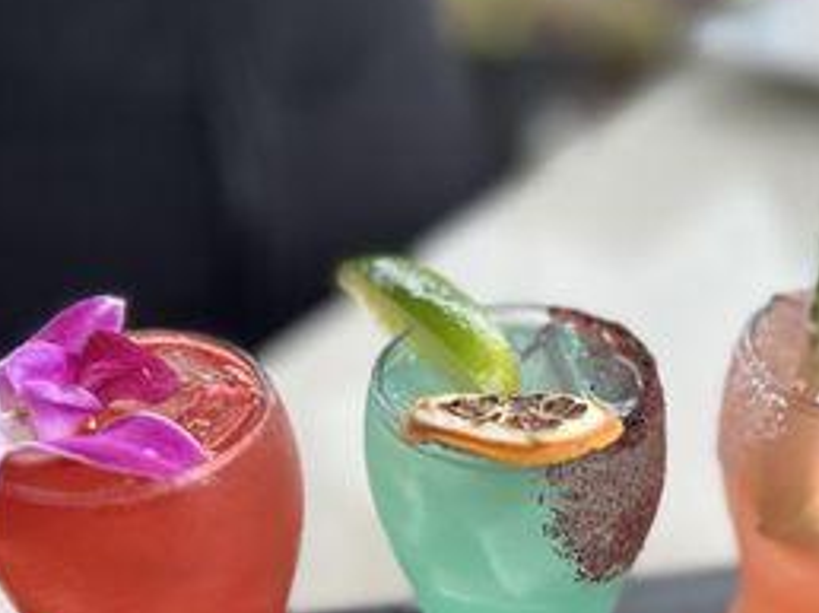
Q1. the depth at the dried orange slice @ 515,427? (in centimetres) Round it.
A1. Looks like 43 centimetres.

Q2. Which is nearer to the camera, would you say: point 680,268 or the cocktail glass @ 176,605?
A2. Looks like the cocktail glass @ 176,605.

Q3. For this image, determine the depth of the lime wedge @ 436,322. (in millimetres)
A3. 443 millimetres, roughly.

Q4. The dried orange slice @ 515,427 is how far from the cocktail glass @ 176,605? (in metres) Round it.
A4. It's about 0.08 metres.

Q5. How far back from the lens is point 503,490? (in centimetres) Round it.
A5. 43 centimetres.

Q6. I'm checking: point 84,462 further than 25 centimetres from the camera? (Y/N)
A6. Y

